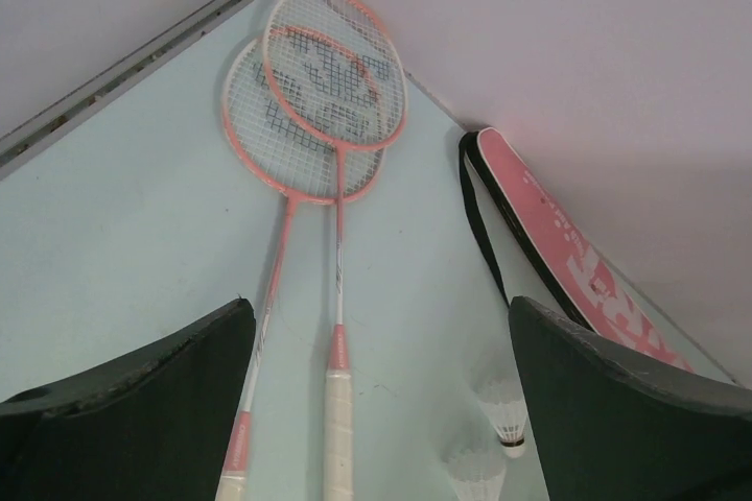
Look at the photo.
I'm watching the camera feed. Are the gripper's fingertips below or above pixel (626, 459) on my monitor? above
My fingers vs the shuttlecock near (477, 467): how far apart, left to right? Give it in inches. right by 3.8 in
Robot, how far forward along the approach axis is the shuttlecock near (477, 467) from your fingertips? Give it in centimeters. 3.5 cm
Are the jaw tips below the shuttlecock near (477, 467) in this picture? no
